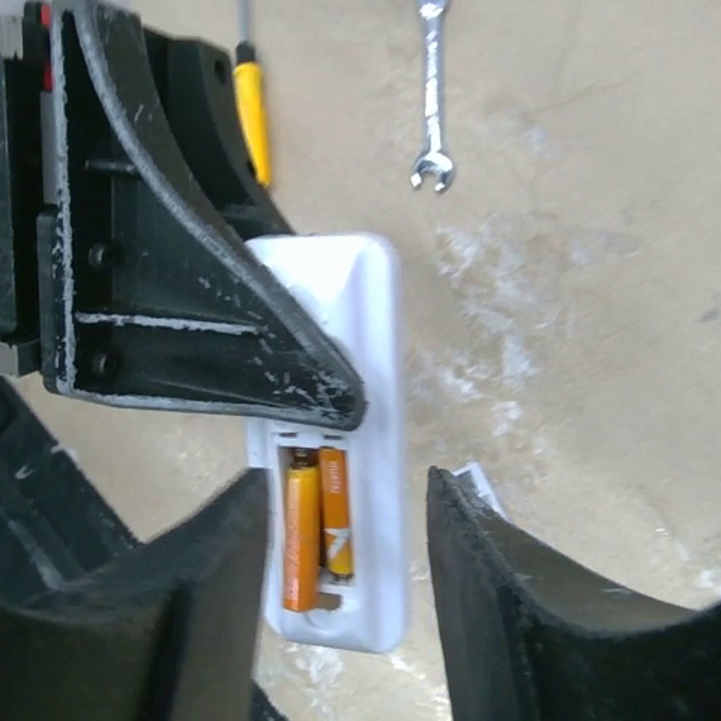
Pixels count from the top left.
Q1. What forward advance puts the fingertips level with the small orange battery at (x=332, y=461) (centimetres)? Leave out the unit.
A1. 2.8

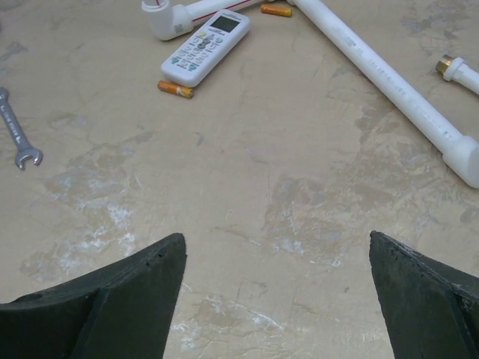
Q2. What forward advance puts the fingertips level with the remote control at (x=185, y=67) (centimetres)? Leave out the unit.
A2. 26.9

